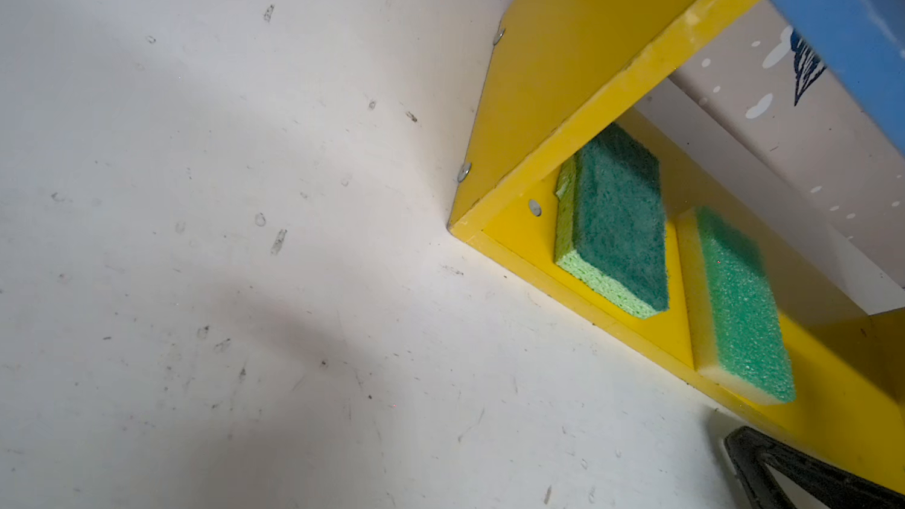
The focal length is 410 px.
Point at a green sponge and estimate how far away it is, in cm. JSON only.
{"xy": [736, 339], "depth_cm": 24.7}
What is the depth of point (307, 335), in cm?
15.7
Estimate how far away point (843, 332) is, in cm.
38.0
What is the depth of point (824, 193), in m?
0.53
